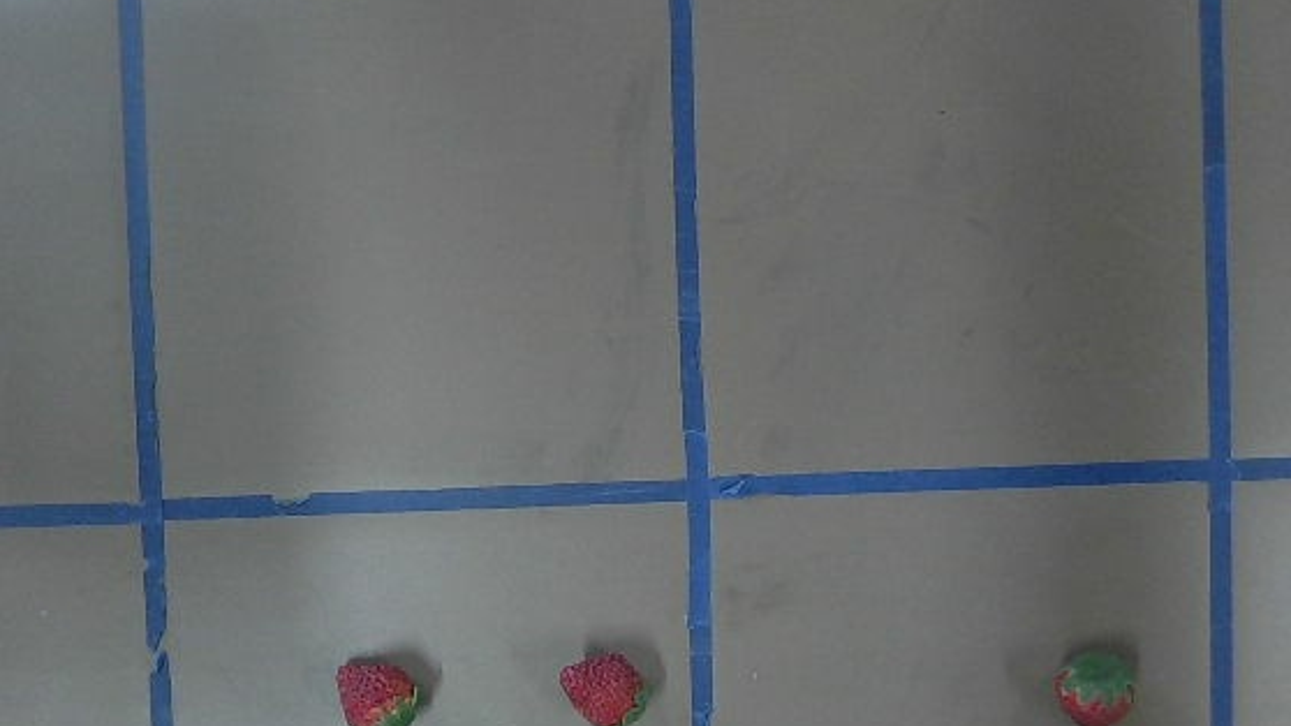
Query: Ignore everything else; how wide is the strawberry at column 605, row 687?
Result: That'd be about 2.9 cm.
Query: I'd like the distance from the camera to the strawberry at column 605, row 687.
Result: The camera is 45.4 cm from the strawberry at column 605, row 687.
